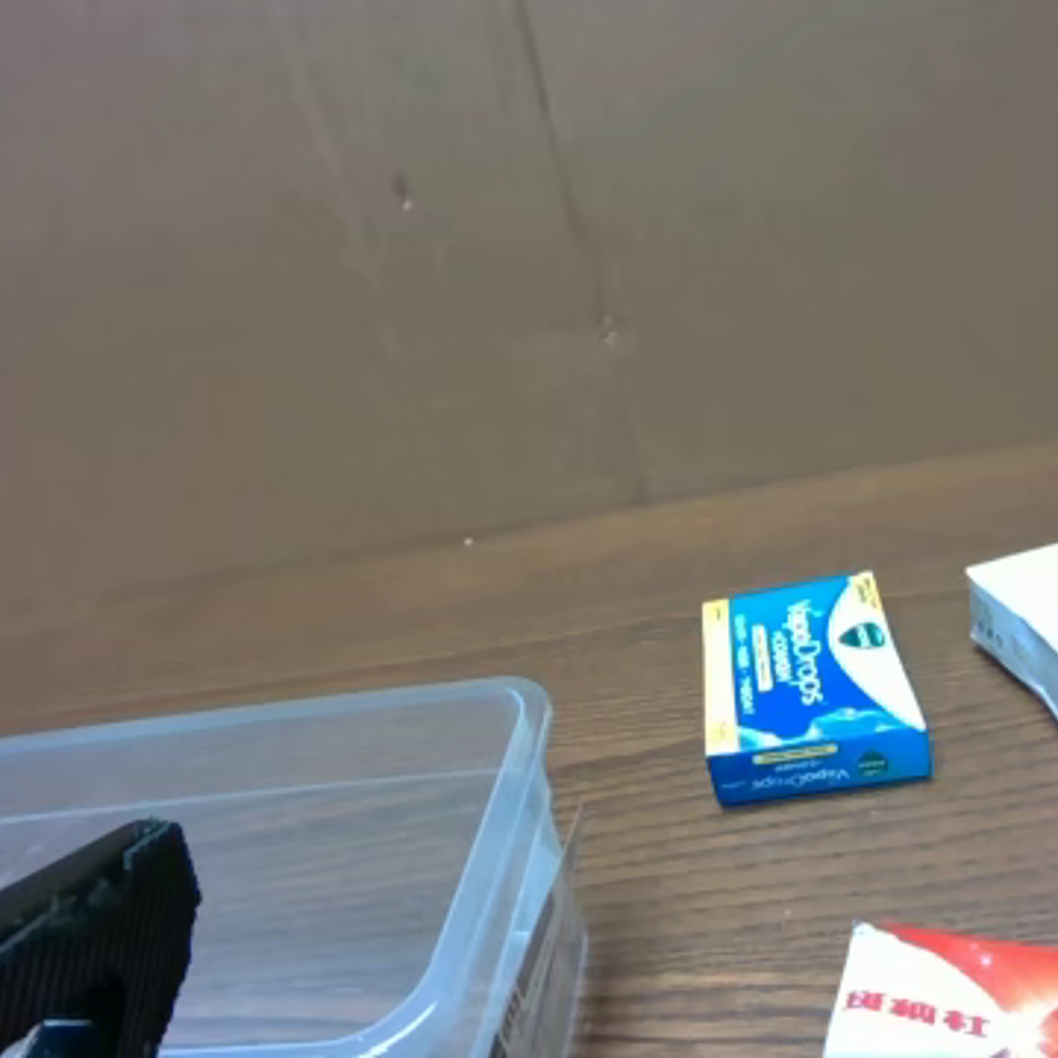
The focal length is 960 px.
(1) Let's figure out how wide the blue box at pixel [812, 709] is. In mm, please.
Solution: 77
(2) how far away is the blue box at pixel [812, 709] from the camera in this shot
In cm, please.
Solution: 36.5
